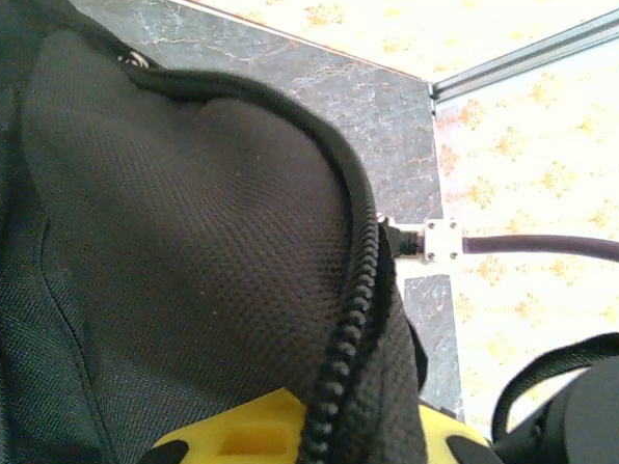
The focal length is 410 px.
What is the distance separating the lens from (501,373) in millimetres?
722

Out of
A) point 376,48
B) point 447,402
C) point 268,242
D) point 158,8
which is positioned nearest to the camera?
point 268,242

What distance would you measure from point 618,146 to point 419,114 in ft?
0.943

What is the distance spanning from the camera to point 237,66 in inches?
17.54

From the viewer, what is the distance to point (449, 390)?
0.665 m

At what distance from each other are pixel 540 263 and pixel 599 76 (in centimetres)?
29.0

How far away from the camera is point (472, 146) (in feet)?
2.429

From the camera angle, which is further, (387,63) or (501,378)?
(501,378)

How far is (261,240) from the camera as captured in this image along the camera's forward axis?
89 millimetres

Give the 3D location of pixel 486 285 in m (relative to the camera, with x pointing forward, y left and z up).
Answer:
(0.733, -0.321, -0.098)

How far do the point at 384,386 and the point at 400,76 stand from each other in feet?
2.167

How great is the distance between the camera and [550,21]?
56.5cm

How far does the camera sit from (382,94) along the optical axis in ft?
2.018

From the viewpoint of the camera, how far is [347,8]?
481mm

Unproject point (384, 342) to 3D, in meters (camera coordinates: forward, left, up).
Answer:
(0.069, -0.013, -0.019)

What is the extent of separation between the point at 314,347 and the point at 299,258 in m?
0.020

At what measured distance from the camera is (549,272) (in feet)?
2.143

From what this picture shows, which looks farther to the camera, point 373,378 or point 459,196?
point 459,196

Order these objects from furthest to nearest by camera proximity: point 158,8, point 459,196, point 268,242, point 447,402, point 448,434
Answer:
point 459,196 > point 447,402 > point 158,8 > point 268,242 > point 448,434

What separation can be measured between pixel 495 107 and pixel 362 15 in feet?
1.093

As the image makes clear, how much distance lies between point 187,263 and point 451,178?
2.451 ft

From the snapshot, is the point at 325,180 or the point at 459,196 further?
the point at 459,196

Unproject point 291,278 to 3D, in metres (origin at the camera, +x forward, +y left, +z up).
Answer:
(0.080, 0.004, -0.009)
